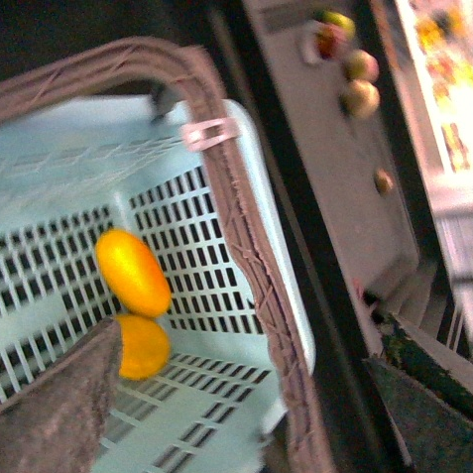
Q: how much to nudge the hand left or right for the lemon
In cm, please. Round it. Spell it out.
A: Left eight centimetres.
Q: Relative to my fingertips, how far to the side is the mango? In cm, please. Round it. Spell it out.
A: Left nine centimetres.
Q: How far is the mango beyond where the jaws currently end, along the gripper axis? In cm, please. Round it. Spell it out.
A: Twenty-seven centimetres.
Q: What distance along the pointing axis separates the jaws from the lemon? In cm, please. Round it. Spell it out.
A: Twenty-four centimetres.
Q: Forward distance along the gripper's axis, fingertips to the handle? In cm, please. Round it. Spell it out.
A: Nine centimetres.
